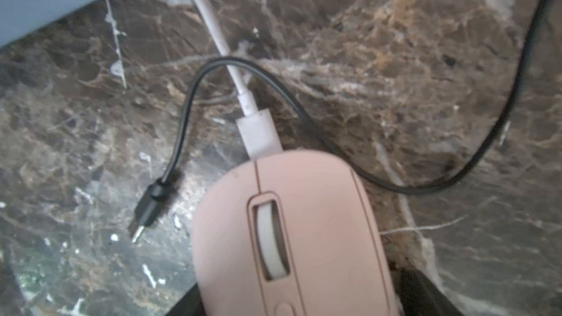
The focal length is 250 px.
move to the pink mouse at [295, 262] in tool frame: 0.2 inches to the left, 1.2 inches up, 0.6 inches back
